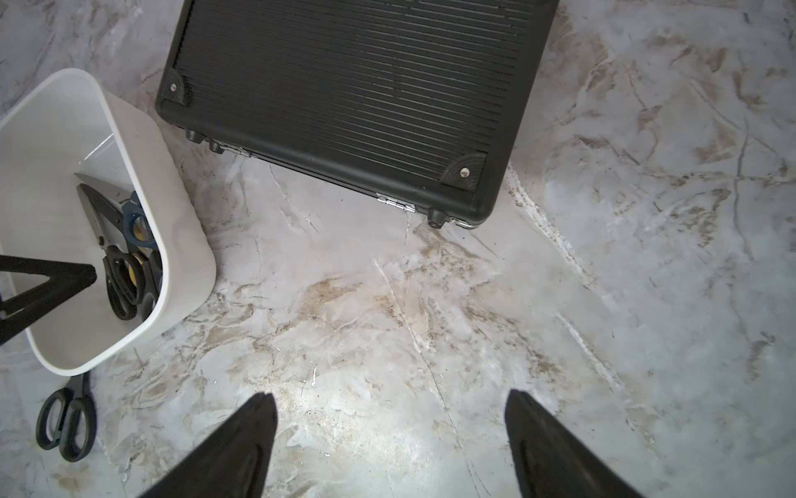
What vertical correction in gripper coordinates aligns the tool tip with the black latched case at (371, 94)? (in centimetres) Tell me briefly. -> You'd move 9.0 cm up.
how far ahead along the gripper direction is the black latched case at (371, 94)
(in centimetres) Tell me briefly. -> Roughly 16.4 cm ahead of the tips.
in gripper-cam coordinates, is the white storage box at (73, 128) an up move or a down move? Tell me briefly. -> Shift up.
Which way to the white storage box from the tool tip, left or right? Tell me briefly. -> Should be left.
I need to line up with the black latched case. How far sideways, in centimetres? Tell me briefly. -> 1.7 cm to the left.
